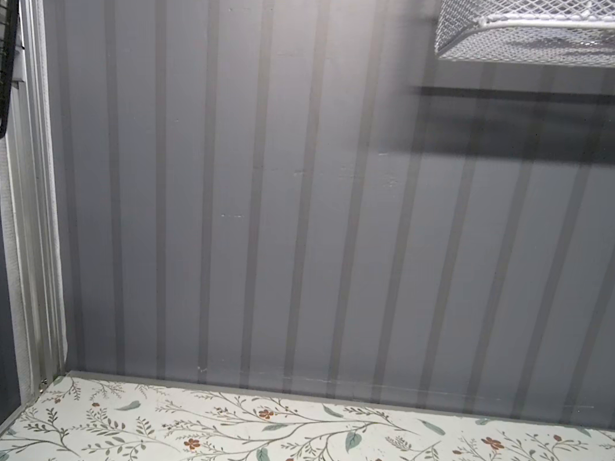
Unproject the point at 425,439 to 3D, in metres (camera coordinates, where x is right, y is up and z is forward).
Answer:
(0.119, -0.205, 0.418)

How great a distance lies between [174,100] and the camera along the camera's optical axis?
42.1 centimetres

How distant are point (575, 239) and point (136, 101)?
497 mm

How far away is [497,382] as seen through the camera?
20.20 inches

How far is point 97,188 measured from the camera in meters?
0.43

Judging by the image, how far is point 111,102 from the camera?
414 mm

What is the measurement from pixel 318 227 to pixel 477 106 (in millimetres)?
193

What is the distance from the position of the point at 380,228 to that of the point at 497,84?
170mm

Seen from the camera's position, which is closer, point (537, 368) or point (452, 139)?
point (452, 139)

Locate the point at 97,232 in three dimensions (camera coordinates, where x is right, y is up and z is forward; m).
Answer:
(-0.255, -0.001, 0.435)

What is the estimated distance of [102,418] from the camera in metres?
0.36

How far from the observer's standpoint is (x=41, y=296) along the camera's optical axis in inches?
16.43

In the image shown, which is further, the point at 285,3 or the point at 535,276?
the point at 535,276

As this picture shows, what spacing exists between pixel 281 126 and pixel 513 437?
1.306ft

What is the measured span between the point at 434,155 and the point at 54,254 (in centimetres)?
44.9

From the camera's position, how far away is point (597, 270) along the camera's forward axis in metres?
0.50

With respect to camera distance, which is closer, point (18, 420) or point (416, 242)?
point (18, 420)

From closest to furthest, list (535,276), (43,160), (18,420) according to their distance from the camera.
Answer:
(18,420), (43,160), (535,276)

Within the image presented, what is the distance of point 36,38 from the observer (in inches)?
15.44

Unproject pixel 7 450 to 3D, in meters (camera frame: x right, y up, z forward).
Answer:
(-0.274, -0.189, 0.295)

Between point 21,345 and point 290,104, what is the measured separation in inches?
16.16

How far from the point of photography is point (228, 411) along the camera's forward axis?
0.40 meters

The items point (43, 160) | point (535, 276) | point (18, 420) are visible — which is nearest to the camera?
point (18, 420)
